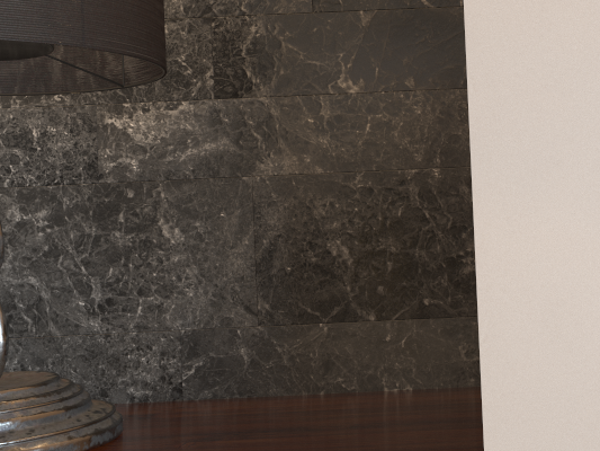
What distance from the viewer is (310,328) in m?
1.89

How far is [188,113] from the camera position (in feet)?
6.32

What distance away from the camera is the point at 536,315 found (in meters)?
0.87

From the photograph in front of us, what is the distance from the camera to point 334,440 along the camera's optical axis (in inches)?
58.3

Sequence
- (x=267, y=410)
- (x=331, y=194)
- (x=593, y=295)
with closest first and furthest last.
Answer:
(x=593, y=295) → (x=267, y=410) → (x=331, y=194)

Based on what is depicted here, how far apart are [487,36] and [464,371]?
1069mm

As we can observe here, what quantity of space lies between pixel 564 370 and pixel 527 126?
22cm

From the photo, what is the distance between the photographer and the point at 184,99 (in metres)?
1.93

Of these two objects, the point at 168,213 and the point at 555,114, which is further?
the point at 168,213

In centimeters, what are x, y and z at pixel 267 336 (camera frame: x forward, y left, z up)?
(190, 6, -21)

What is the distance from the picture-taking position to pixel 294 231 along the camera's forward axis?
1891 mm

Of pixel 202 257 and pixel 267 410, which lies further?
pixel 202 257

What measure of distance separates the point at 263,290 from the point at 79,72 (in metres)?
0.52

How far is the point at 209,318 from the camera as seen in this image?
1924mm

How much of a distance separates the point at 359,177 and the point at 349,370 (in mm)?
359

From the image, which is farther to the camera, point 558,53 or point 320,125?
point 320,125

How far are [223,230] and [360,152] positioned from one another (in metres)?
0.29

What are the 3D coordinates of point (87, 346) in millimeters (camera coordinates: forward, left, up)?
(1966, 384, -223)

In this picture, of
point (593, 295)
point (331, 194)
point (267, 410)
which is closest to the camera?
point (593, 295)

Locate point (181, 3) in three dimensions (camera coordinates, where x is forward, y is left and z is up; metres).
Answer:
(1.93, 0.22, 0.41)

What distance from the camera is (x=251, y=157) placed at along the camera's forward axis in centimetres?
190

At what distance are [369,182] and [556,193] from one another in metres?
1.00

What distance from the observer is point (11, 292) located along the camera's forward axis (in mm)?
1991
